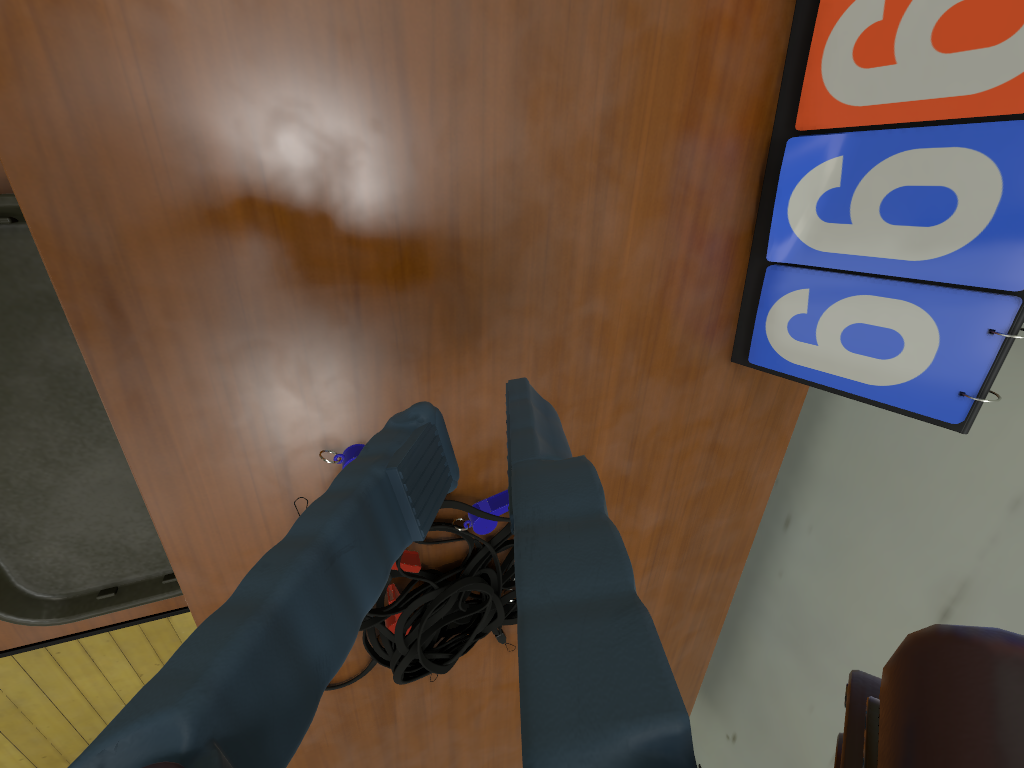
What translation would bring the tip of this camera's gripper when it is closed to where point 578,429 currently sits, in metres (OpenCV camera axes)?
(0.056, 0.023, 0.176)

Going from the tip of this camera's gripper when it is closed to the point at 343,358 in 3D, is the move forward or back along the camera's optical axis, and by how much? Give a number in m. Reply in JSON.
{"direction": "forward", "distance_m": 0.083}

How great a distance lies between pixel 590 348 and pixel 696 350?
106 millimetres

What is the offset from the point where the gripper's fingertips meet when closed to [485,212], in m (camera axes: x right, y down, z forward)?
(-0.016, -0.120, 0.076)

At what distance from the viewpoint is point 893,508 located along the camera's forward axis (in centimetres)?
47.5

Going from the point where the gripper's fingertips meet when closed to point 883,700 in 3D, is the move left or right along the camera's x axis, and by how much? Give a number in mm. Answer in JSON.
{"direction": "right", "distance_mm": 39}

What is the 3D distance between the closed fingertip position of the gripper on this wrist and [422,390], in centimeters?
12.8

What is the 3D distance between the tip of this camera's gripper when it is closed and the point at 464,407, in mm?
134

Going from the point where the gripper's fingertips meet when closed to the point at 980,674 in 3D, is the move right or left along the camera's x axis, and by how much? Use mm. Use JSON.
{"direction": "right", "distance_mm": 43}

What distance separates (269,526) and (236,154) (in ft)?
0.772

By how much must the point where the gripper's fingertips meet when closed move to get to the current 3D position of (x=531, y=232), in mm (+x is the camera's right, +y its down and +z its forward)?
(12, -113, 91)

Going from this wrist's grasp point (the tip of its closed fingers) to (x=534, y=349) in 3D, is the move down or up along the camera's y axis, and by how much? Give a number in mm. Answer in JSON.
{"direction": "up", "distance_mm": 40}

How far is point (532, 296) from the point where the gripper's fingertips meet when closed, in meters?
0.134

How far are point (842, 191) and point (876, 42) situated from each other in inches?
3.12

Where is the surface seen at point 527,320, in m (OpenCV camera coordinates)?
(0.011, -0.045, 0.310)

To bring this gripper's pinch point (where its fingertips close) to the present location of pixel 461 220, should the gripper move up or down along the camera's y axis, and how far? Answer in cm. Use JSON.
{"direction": "up", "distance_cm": 11.4}

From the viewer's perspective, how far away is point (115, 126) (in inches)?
7.79

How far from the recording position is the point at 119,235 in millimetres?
214

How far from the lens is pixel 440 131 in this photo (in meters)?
0.243

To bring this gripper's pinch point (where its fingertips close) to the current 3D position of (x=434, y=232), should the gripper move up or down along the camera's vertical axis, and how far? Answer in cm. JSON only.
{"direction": "up", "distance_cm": 10.6}
